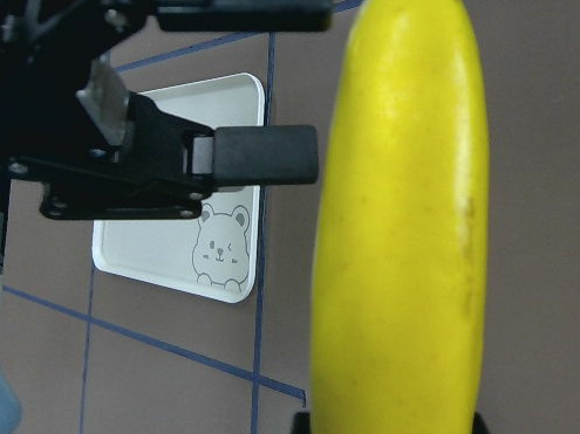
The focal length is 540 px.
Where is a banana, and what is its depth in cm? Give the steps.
Location: (400, 263)
Endpoints: (321, 196), (486, 201)
Apparent size = sqrt((486 - 321)^2 + (201 - 196)^2) = 165 px
Physical size ≈ 3.9 cm
Depth = focal length * physical size / apparent size = 540 * 3.9 / 165 = 12.8 cm
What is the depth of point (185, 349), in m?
0.677
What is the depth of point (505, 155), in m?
0.430
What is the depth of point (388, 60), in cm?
12.9
